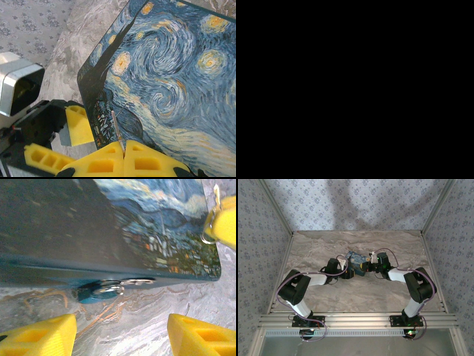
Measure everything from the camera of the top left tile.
[INFO] front-most of pixel x=57, y=56, the key at x=118, y=131: The key at x=118, y=131
[INFO] which nearer pixel x=101, y=28 vs pixel x=111, y=163: Pixel x=111, y=163
[INFO] pixel x=96, y=84 depth: 16 centimeters
